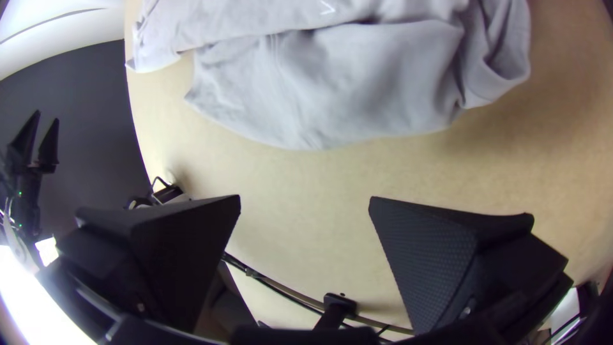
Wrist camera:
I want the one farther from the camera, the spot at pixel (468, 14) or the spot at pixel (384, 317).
spot at pixel (384, 317)
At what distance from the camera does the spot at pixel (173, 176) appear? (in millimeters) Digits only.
383
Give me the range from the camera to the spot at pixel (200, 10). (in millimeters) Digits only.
189
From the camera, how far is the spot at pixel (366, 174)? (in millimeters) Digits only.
156
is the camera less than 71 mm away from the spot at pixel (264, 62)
No.
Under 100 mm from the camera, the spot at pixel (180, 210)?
Yes.
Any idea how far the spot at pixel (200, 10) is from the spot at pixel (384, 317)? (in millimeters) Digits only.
427
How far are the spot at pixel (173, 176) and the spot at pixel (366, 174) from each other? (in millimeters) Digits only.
387
